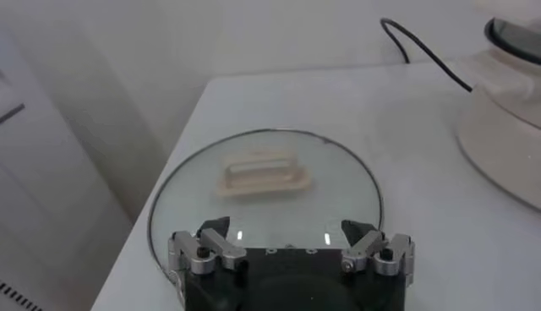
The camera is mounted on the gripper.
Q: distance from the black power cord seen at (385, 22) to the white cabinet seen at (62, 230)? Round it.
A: About 75 centimetres.
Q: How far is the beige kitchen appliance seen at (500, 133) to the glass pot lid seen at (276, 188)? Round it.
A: Roughly 26 centimetres.
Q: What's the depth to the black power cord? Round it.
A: The black power cord sits about 51 centimetres away.
